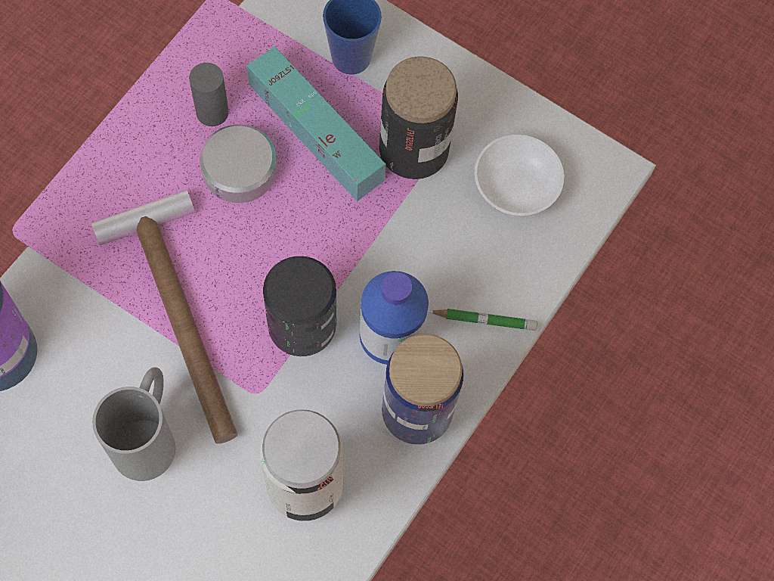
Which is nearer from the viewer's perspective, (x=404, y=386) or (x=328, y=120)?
(x=404, y=386)

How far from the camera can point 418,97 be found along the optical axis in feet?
4.494

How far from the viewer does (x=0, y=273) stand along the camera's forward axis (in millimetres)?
2309

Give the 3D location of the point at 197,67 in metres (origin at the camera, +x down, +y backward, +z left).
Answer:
(-0.246, -1.449, 0.209)

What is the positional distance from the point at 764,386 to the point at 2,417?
139.5cm

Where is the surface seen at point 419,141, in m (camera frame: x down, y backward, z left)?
(-0.160, -1.404, -0.034)

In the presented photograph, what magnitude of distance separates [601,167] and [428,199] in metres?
0.204

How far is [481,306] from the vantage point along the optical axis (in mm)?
1443

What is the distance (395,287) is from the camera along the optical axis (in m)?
1.293

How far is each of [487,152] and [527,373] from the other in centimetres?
85.4

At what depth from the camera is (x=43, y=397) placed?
138.7cm

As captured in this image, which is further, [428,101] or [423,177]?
[423,177]

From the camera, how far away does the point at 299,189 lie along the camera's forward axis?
148.6 centimetres

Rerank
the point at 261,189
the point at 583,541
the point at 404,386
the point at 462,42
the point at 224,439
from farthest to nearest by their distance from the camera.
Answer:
1. the point at 462,42
2. the point at 583,541
3. the point at 261,189
4. the point at 224,439
5. the point at 404,386

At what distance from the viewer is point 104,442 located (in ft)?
4.281

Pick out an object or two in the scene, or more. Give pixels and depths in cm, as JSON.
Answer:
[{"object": "box", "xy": [316, 123], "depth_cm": 146.7}, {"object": "bottle", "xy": [391, 313], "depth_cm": 130.9}]

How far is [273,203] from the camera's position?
4.850 ft

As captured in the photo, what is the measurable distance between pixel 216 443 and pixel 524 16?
1.435 m
